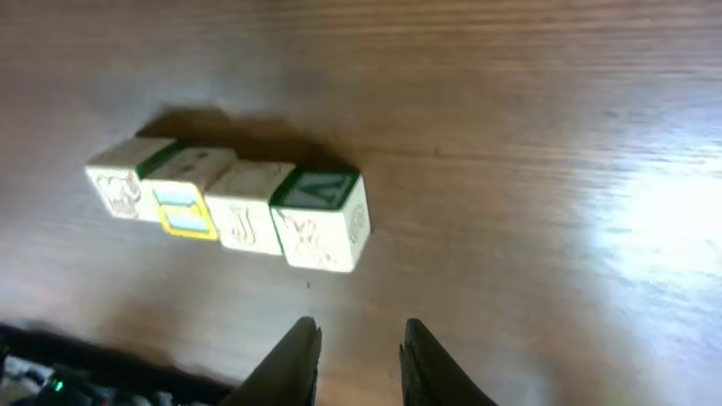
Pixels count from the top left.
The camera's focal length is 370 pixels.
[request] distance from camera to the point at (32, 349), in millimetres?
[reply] about 397 mm
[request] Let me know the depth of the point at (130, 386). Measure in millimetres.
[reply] about 353 mm
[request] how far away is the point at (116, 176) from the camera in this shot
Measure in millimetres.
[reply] about 157 mm
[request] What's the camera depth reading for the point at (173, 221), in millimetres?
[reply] about 163 mm
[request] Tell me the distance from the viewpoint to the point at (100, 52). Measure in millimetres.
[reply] about 161 mm
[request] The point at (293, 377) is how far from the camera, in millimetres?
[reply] about 68 mm
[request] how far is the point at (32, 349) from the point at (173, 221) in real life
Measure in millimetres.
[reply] about 391 mm
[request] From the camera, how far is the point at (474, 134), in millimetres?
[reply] about 132 mm
